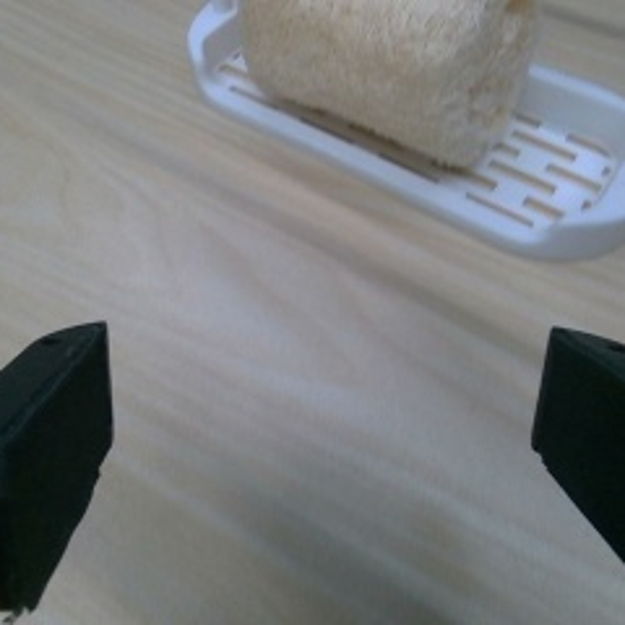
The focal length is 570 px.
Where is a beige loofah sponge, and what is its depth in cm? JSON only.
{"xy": [412, 66], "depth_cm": 14.6}
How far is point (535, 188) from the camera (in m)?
0.18
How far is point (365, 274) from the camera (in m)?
0.17
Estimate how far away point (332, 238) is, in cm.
17.3
